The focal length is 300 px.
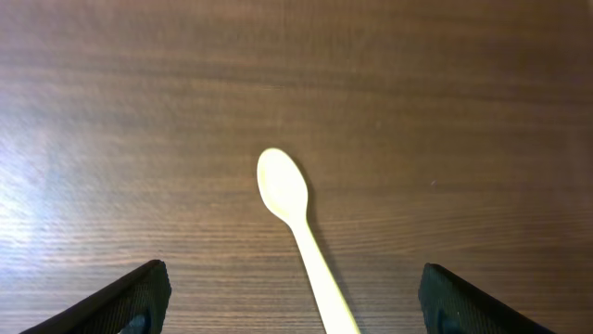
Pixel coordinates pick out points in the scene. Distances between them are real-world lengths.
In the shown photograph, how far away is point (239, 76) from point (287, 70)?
0.131 feet

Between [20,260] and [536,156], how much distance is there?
40.4 centimetres

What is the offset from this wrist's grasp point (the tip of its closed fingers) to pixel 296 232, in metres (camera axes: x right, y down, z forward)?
(0.002, 0.012, 0.118)

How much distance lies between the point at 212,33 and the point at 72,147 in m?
0.137

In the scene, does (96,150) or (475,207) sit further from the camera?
(475,207)

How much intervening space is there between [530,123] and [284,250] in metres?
0.244

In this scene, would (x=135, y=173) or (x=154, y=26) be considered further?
(x=154, y=26)

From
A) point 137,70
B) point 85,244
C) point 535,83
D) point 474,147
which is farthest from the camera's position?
point 535,83

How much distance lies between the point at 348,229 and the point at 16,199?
0.236 meters

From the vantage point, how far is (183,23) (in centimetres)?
24.7

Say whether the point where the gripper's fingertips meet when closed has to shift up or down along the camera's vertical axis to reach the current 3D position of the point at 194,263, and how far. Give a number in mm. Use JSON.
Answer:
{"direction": "down", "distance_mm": 33}

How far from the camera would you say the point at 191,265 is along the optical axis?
210 mm

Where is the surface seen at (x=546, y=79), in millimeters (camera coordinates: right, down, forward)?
(235, -81, 277)

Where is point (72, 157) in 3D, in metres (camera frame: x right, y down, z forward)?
(-0.160, -0.006, 0.216)

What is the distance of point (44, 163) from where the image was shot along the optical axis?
0.697 ft

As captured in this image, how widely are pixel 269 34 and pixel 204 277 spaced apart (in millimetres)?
199

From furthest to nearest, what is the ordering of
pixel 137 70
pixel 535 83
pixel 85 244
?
pixel 535 83 > pixel 137 70 > pixel 85 244

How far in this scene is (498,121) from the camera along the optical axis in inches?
10.33

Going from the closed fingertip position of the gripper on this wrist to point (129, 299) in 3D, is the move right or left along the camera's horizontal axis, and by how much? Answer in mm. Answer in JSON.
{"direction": "left", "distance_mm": 40}

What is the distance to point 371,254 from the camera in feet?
0.741

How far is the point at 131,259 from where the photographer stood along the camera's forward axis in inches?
8.12

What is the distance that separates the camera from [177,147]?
22.5 centimetres

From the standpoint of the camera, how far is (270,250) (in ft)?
0.716

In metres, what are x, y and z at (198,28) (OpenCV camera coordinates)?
(-0.079, -0.114, 0.247)

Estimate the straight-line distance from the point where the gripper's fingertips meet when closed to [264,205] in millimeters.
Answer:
131

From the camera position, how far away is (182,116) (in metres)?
0.231
